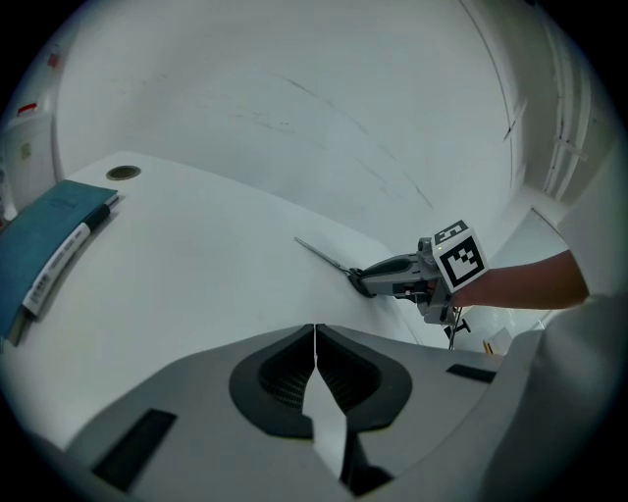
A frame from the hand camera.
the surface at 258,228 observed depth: 8.9 in.
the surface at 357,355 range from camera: 2.5 in.
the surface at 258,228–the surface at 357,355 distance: 8.4 in.
